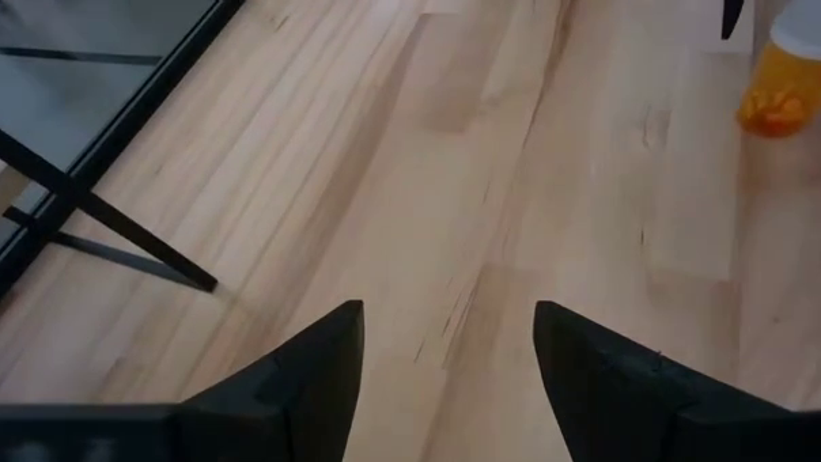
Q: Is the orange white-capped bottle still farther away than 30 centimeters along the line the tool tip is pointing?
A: no
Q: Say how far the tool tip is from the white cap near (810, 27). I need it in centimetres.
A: roughly 27.3 centimeters
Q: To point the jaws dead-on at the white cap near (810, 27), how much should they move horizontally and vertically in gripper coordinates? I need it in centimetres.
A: right: 20.0 centimeters / up: 8.7 centimeters
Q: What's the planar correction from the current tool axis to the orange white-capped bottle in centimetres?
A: right: 19.6 centimeters / up: 7.2 centimeters
